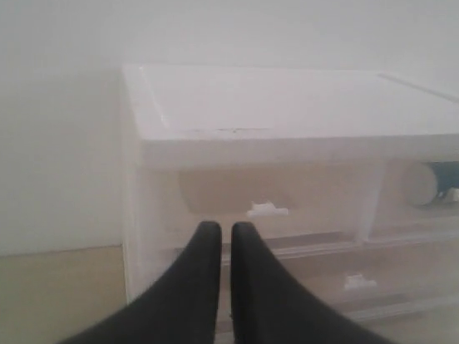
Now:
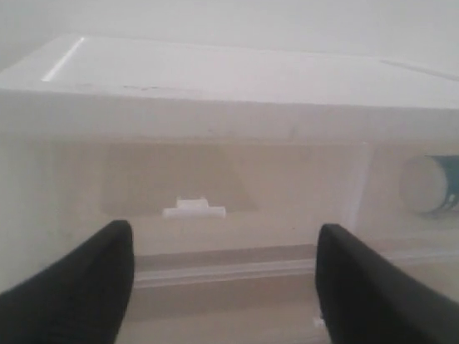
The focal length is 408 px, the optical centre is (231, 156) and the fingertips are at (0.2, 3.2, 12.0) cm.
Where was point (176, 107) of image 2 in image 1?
[259, 144]
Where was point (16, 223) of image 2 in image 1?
[147, 222]
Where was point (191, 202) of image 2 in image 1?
[262, 205]
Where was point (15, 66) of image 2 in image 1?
[134, 114]
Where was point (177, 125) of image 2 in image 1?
[259, 156]
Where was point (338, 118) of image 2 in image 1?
[363, 144]
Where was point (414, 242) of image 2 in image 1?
[413, 227]
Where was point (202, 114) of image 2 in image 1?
[274, 148]
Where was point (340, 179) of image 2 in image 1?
[362, 185]
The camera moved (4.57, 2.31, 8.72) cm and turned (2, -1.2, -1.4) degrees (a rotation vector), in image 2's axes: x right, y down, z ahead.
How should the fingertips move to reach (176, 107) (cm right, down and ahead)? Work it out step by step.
In image 1: (259, 144)
Lens distortion: small
Corrected for the turn = (259, 144) rotated by (-2, 1.2, 1.4) degrees = (268, 159)
Disparity in x = 268 - 176 = 92 px
Pixels from centre = 268 - 231 = 37 px
Depth = (focal length × move right - pixels from centre × move ahead) / disparity = (408 × 4.57 - 37 × 8.72) / 92 = (1864.56 - 322.64) / 92 = 1541.92 / 92 = 16.8 cm
Right of the camera = (x - centre x) × depth / focal length = (176 - 231) × 16.8 / 408 = -2.3 cm
Down from the camera = (y - centre y) × depth / focal length = (107 - 156) × 16.8 / 408 = -2.0 cm
From the fingertips = (right, down, depth) - fingertips = (-2.3, -2.0, 16.8) - (0.2, 3.2, 12.0) = (-2.5, -5.2, 4.8) cm
Is that point where the fingertips would close? no
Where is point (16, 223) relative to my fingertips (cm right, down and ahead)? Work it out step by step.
In image 1: (147, 222)
Lens distortion: small
Corrected for the turn = (147, 222) rotated by (-2, 1.2, 1.4) degrees = (154, 234)
Disparity in x = 154 - 16 = 138 px
Pixels from centre = 154 - 231 = -77 px
Depth = (focal length × move right - pixels from centre × move ahead) / disparity = (408 × 4.57 - (-77) × 8.72) / 138 = (1864.56 - (-671.44)) / 138 = 2536 / 138 = 18.4 cm
Right of the camera = (x - centre x) × depth / focal length = (16 - 231) × 18.4 / 408 = -9.7 cm
Down from the camera = (y - centre y) × depth / focal length = (223 - 156) × 18.4 / 408 = 3.0 cm
From the fingertips = (right, down, depth) - fingertips = (-9.7, 3.0, 18.4) - (0.2, 3.2, 12.0) = (-9.9, -0.2, 6.4) cm
Is that point where the fingertips would close? no
